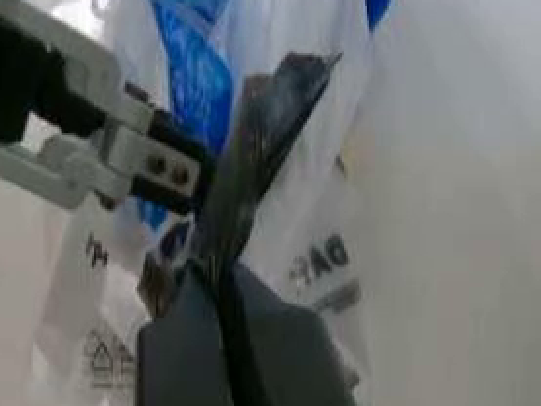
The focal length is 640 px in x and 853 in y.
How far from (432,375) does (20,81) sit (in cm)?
41.0

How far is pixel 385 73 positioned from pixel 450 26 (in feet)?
0.152

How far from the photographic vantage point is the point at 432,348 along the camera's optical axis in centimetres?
50.5

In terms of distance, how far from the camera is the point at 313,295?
472 millimetres

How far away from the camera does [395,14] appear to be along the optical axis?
0.476 metres

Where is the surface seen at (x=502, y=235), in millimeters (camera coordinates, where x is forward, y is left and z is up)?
(487, -161, -19)

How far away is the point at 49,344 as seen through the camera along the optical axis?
0.480 m

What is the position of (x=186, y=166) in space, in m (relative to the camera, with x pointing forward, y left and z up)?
(0.199, 0.027, 0.008)

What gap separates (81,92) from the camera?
17.7 cm

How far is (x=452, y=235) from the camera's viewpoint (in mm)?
491

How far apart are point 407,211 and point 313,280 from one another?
0.262 ft

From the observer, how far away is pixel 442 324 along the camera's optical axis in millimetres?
501

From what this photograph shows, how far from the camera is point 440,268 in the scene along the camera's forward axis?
49.5 centimetres

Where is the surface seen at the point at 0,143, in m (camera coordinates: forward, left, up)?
(0.169, 0.075, 0.013)

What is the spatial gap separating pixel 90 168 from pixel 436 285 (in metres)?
0.363

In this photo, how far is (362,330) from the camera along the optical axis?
0.499m
